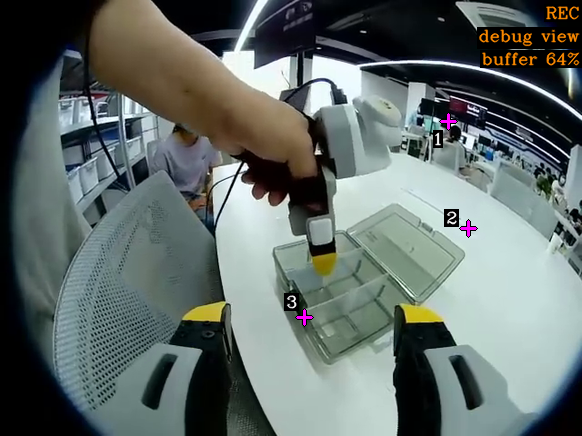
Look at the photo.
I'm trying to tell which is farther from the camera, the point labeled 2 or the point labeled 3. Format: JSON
{"answer": "point labeled 2"}
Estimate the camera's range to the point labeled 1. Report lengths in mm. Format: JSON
{"answer_mm": 2354}
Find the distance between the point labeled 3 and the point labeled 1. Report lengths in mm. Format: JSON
{"answer_mm": 3828}
